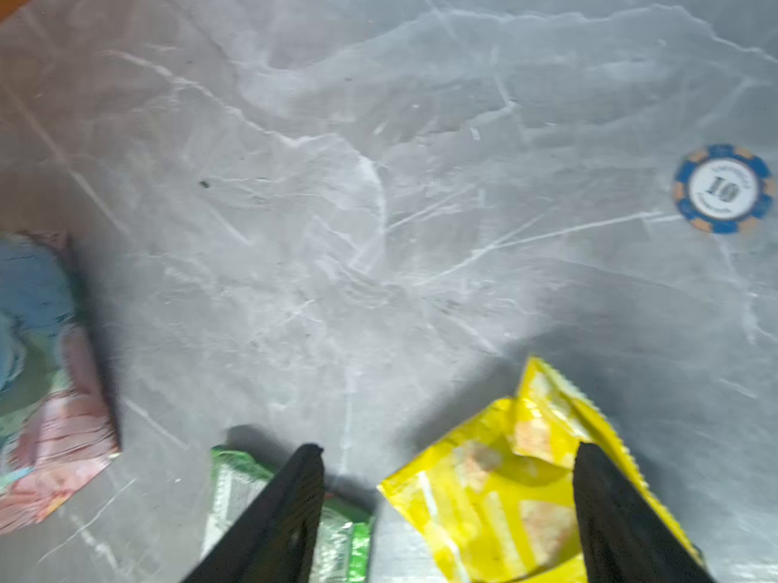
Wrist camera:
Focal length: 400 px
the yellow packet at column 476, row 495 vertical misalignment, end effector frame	Down: 7.8 cm
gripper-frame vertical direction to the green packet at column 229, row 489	Down
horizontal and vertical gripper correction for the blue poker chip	Right: 13.6 cm, up: 1.9 cm
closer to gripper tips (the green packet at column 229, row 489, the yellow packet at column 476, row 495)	The yellow packet
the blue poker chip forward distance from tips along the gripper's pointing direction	11.9 cm
